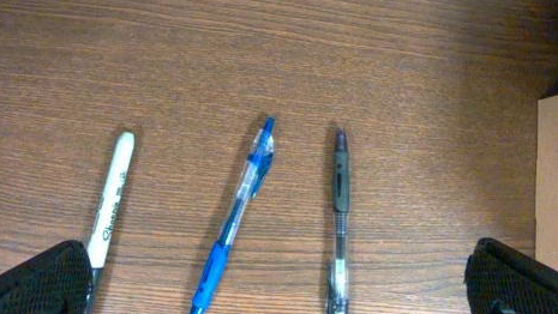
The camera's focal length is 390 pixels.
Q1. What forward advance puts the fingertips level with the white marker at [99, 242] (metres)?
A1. 0.113 m

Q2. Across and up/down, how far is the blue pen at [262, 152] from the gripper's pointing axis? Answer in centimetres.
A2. left: 1.5 cm; down: 6.1 cm

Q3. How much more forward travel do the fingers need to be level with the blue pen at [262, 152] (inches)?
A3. 6.1 in

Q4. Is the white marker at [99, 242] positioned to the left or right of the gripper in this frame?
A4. left

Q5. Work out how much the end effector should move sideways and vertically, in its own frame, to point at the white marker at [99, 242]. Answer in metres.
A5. left: 0.115 m; down: 0.100 m

